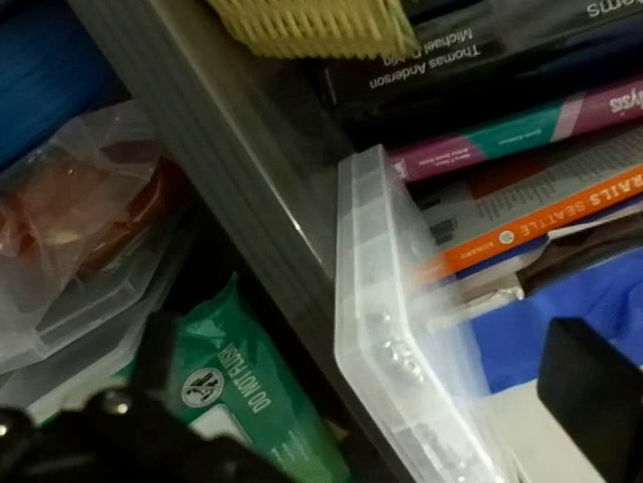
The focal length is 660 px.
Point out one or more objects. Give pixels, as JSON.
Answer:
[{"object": "clear case", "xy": [393, 337]}]

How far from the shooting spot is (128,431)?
0.333ft

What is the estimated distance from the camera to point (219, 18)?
269mm

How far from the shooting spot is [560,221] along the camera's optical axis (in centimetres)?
38.1

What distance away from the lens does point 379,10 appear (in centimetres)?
24.3

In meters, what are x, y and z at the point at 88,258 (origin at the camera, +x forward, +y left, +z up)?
(0.380, 0.138, -0.010)

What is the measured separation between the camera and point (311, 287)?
25.2cm

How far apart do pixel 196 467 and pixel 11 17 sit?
14.87 inches

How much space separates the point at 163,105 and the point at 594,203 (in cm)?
25.2

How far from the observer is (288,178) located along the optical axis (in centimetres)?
25.8

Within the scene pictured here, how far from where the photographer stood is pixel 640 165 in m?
0.368

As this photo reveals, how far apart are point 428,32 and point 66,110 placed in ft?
0.731

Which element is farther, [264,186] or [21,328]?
[21,328]

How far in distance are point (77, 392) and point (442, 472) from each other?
0.707 ft

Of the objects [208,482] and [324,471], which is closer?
[208,482]

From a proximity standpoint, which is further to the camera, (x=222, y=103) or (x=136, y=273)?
(x=136, y=273)

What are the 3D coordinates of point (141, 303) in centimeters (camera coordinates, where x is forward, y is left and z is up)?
(40.1, 11.3, -3.9)

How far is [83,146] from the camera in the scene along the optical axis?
0.358m
